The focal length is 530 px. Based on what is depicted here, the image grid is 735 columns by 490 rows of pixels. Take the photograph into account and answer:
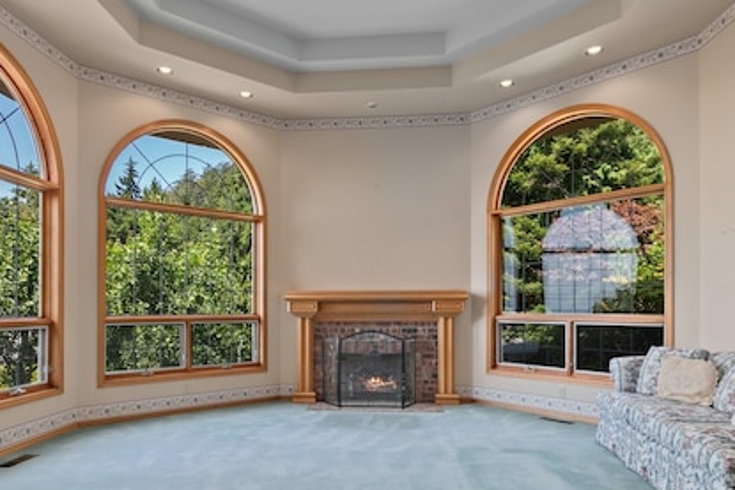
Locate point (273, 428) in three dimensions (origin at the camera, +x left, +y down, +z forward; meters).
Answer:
(0.86, 1.69, 4.73)

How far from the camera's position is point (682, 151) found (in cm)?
480

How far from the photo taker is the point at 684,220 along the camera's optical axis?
472 cm

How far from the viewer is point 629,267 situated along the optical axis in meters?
5.14

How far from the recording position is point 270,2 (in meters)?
4.82

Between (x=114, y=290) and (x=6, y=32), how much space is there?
92.2 inches

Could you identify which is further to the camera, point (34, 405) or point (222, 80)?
point (222, 80)

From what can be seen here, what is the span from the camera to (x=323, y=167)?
21.2 ft

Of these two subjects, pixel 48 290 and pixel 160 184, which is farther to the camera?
pixel 160 184

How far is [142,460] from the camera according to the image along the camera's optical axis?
371cm

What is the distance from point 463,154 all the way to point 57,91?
13.8 ft

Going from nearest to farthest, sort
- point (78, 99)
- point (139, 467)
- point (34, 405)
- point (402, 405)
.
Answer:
point (139, 467) → point (34, 405) → point (78, 99) → point (402, 405)

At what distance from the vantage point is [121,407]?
497 centimetres

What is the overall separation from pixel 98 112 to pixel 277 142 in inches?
80.1

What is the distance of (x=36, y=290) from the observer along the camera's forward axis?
4474 millimetres

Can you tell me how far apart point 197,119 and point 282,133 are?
42.0 inches

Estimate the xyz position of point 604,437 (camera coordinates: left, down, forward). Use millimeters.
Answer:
(-1846, 1517, 4165)

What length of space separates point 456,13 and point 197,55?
2430mm

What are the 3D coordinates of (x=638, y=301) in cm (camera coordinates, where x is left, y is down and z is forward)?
(-250, 54, 505)

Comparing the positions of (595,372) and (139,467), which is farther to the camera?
(595,372)

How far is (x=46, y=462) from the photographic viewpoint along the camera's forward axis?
3.64 m

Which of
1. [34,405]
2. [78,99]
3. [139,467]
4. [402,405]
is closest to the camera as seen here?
[139,467]

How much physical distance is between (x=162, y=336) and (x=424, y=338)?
2.89 meters
